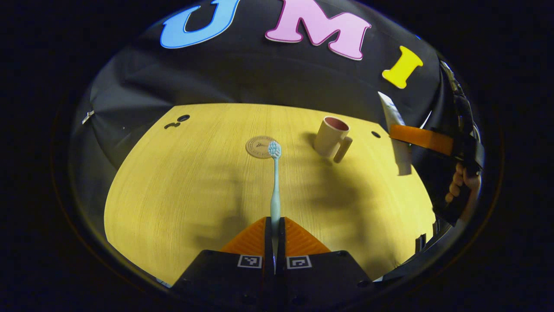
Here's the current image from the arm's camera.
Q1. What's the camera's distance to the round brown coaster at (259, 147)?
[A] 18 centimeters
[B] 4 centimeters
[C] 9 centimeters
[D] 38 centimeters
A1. [D] 38 centimeters

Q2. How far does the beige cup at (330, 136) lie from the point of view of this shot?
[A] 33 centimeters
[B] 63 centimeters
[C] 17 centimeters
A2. [A] 33 centimeters

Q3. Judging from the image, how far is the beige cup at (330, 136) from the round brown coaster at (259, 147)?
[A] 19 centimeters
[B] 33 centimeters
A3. [A] 19 centimeters

